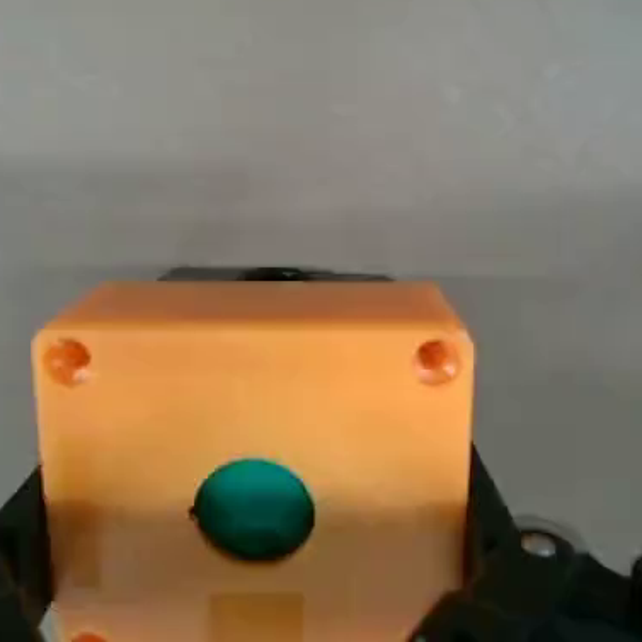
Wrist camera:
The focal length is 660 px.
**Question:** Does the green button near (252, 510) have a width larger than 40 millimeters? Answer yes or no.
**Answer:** no

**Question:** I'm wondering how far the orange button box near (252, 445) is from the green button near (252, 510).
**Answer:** The distance is about 13 millimeters.

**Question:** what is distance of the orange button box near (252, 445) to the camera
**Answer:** About 116 millimeters.

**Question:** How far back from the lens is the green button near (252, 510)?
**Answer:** 118 millimeters, roughly.

